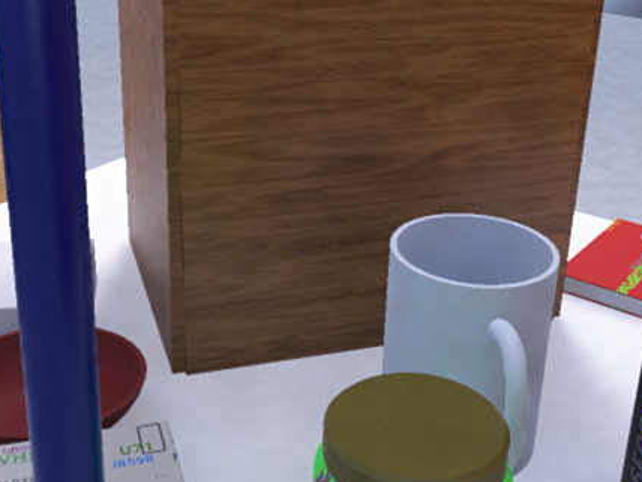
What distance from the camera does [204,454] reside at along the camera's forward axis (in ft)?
1.647

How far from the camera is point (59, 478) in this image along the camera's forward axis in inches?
11.03

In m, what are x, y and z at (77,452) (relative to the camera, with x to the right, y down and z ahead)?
(-0.068, 0.059, 0.278)

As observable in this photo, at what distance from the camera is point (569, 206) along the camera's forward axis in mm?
605

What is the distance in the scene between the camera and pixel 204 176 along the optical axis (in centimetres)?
51.5

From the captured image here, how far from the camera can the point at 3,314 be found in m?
0.561

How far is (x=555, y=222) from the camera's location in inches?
23.71

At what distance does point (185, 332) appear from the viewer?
1.812 feet

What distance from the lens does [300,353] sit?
0.583 meters

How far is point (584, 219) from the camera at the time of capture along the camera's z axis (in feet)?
2.563
